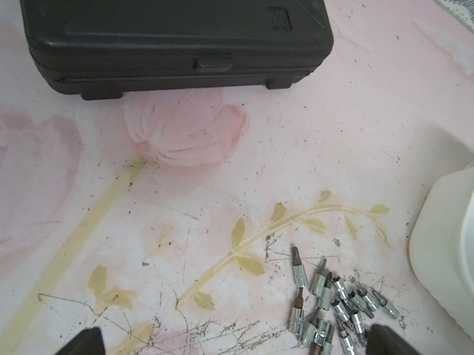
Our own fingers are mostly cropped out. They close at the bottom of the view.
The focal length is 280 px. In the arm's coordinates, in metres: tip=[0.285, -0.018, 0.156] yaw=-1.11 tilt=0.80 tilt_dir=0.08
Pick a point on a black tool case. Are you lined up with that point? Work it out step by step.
Black tool case: at (144, 14)
Going straight down, the gripper lands at: (173, 299)
Offset right in the image ≈ -0.038 m
Offset up in the image ≈ 0.172 m
Image right, in the arm's axes = (cos(yaw), sin(yaw)) = (cos(-1.11), sin(-1.11)) = (0.445, -0.896)
Image up, in the arm's axes = (-sin(yaw), cos(yaw)) = (0.896, 0.445)
Move = offset right * image right + offset up * image up = -0.038 * (0.445, -0.896) + 0.172 * (0.896, 0.445) = (0.137, 0.111) m
Target = tip + move = (0.285, -0.018) + (0.137, 0.111) = (0.422, 0.093) m
Length of the move = sqrt(0.137^2 + 0.111^2) = 0.176 m
Lined up (within 0.02 m)? 0.176 >= 0.02, so no
